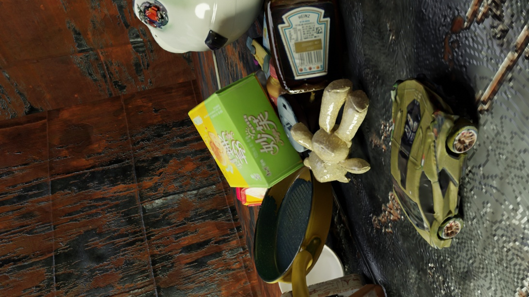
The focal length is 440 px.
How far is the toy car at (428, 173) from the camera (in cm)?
35.4
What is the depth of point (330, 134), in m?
0.489
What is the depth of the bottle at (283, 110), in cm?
67.7
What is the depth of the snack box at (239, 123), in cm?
71.8
